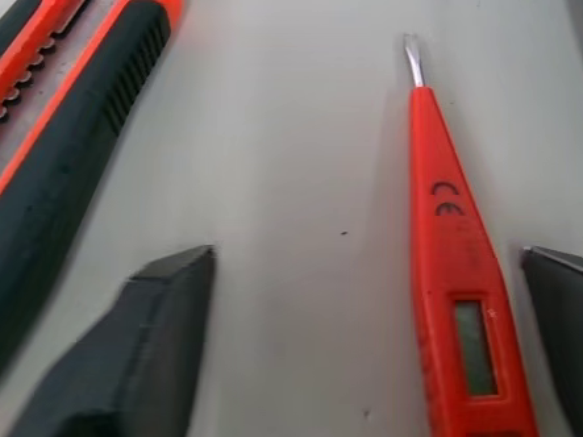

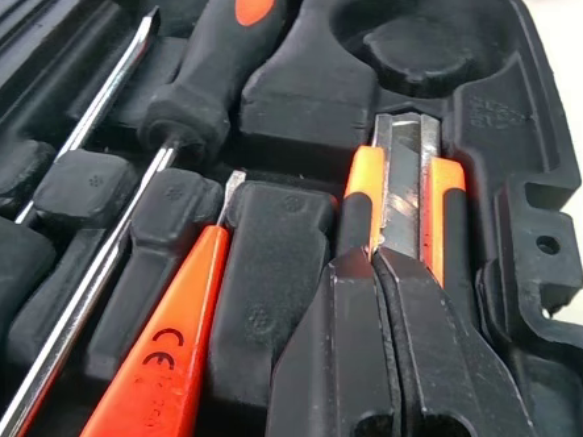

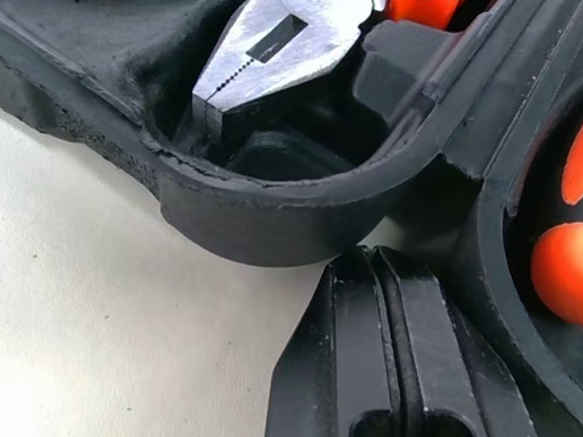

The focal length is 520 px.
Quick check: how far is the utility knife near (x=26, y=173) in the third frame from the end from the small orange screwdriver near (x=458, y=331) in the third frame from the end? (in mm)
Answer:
I'd say 81 mm.
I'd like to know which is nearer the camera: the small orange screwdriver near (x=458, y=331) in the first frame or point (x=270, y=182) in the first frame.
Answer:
The small orange screwdriver near (x=458, y=331) in the first frame is nearer.
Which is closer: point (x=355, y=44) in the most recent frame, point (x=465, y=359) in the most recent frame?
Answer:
Should be point (x=465, y=359) in the most recent frame.
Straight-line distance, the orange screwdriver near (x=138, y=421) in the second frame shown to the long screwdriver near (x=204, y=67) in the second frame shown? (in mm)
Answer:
Roughly 96 mm.
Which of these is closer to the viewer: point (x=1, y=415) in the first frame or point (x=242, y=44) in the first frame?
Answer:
That would be point (x=1, y=415) in the first frame.
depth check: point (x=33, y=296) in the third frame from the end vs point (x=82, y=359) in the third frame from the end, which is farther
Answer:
Point (x=33, y=296) in the third frame from the end is farther.
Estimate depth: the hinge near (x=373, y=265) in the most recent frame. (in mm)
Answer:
Roughly 81 mm.
